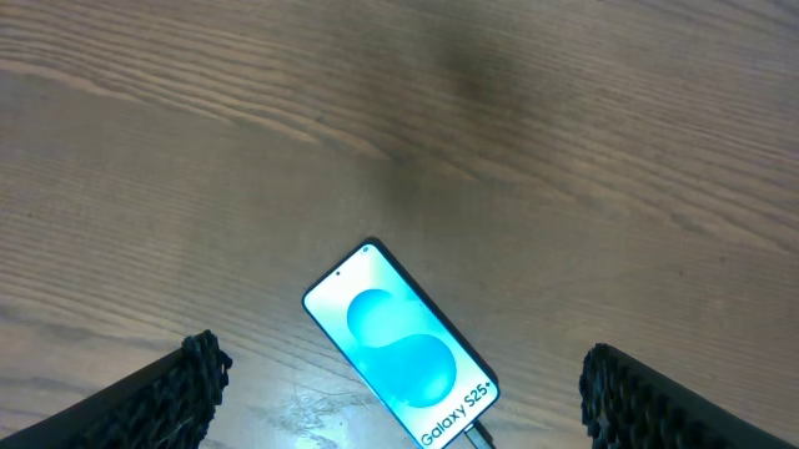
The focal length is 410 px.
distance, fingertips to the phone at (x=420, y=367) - 226 millimetres
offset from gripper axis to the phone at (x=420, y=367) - right 14 millimetres / down 161 millimetres
